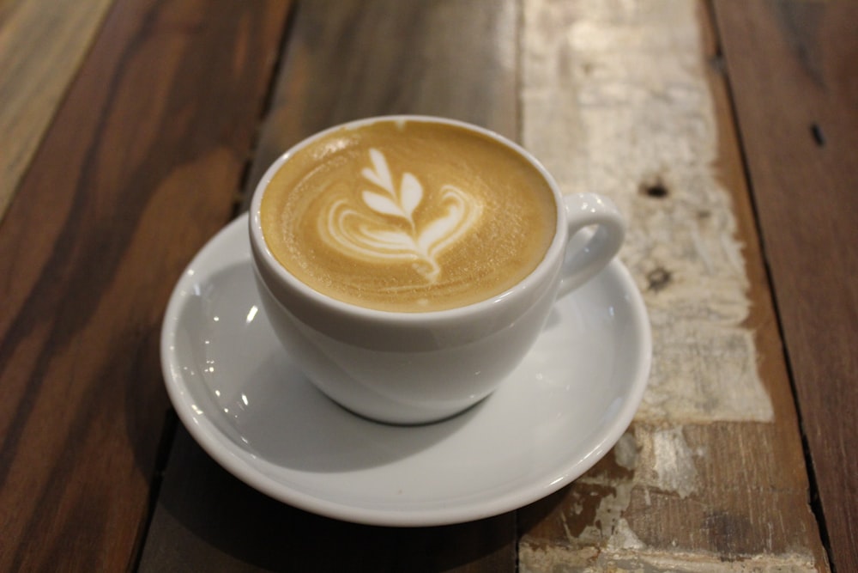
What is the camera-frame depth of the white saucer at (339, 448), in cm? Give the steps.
Edges: (160, 341), (641, 402)
Real size across the view ≈ 14.9 cm
Size in pixels = √((641 - 160)² + (402 - 341)²) = 485 px
Focal length ≈ 1150 px
Depth = focal length × real size / size in pixels = 1150 × 14.9 / 485 = 35.3 cm
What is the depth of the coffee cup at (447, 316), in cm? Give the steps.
Edges: (249, 236), (625, 236)
Real size across the view ≈ 11.3 cm
Size in pixels = 625 - 249 = 376 px
Depth = focal length × real size / size in pixels = 1150 × 11.3 / 376 = 34.6 cm
